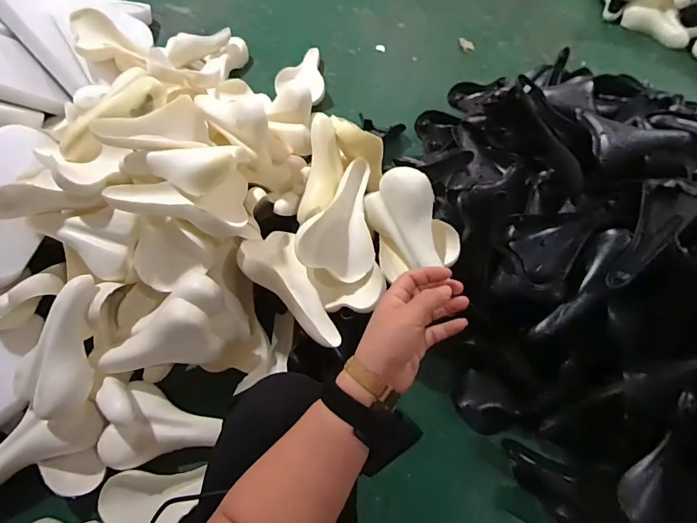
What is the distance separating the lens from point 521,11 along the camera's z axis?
1.544m

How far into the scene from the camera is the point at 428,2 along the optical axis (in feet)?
5.116

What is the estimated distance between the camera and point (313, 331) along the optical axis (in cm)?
75.1

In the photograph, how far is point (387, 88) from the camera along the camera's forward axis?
1284mm

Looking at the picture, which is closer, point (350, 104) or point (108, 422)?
point (108, 422)

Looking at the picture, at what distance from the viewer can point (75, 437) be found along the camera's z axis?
0.699 m

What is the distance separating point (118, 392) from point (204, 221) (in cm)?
35.9

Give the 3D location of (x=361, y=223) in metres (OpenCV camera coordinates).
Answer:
(0.024, -0.079, 0.839)

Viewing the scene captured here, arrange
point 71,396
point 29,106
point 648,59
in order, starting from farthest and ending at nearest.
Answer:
point 648,59 > point 29,106 > point 71,396

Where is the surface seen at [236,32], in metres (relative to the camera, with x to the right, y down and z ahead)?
(-0.410, -0.824, 1.416)

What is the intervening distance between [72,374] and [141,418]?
5.92 inches

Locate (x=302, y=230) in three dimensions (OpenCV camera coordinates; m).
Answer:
(-0.091, -0.058, 0.762)

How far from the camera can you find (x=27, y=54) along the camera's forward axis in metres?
1.006

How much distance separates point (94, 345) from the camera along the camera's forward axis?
0.755m

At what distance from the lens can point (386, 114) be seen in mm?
1237

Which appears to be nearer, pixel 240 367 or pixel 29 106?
pixel 240 367

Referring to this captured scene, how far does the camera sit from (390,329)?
0.379 meters

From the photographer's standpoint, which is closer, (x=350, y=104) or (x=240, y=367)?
(x=240, y=367)

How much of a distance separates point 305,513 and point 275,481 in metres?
0.039

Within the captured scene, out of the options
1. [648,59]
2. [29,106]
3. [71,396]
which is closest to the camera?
[71,396]

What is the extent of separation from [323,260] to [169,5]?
1318 millimetres

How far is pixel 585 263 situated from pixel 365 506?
604 mm

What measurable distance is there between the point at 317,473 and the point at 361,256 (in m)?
0.511
